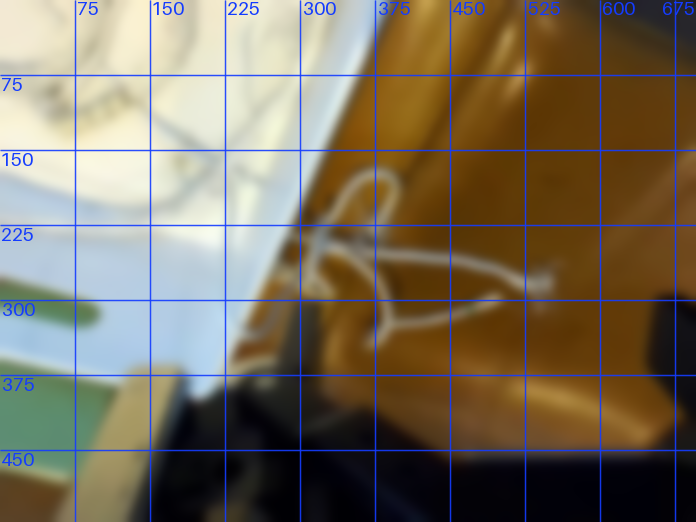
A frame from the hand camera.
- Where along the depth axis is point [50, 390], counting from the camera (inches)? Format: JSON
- {"value_in": 18.3}
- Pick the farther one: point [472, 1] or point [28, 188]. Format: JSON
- {"value": "point [28, 188]"}
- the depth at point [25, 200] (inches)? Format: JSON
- {"value_in": 19.8}
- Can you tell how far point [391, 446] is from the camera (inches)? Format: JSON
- {"value_in": 3.5}
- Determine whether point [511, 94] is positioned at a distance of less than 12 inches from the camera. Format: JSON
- {"value": false}
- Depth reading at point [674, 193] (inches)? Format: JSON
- {"value_in": 19.6}
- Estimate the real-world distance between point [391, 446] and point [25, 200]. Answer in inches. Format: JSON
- {"value_in": 19.5}
